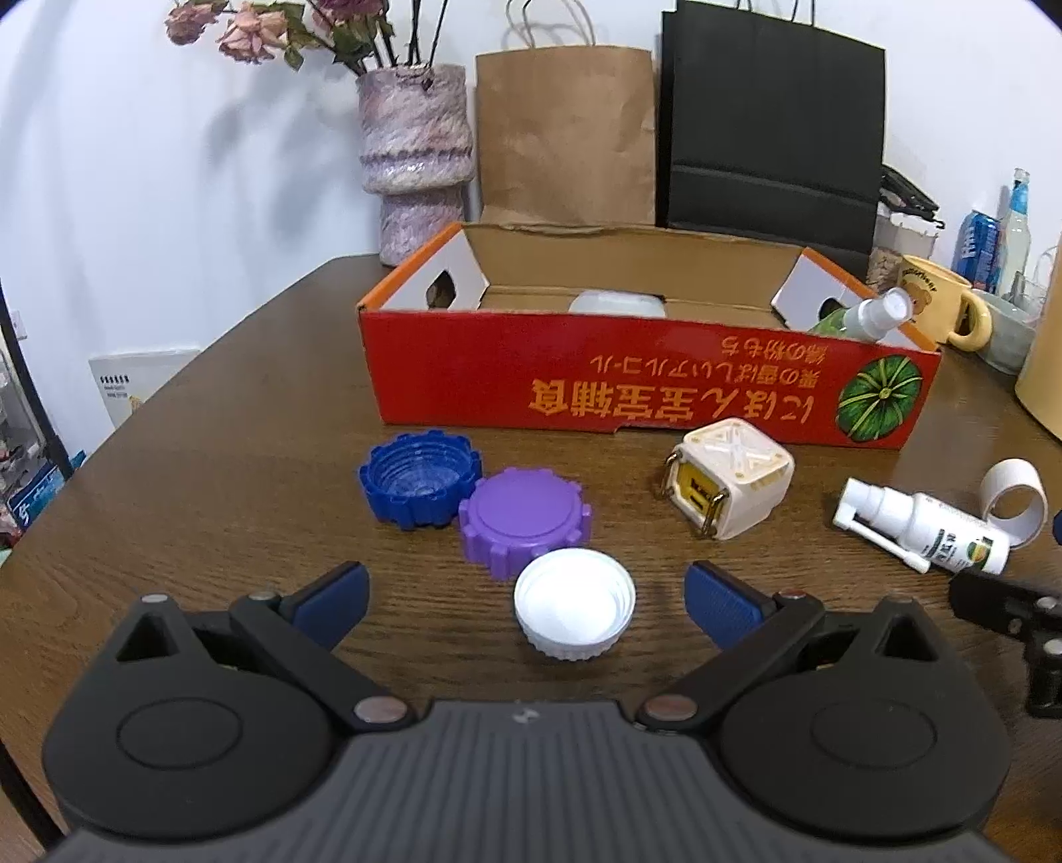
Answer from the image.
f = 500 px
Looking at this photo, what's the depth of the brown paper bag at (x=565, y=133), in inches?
18.9 inches.

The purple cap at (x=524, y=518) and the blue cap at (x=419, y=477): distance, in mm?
58 millimeters.

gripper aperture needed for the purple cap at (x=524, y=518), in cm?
5.5 centimeters.

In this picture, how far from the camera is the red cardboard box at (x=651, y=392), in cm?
24.7 centimeters.

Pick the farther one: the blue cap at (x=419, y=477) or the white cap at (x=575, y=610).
The blue cap.

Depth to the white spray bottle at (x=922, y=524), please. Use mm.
173 millimeters.

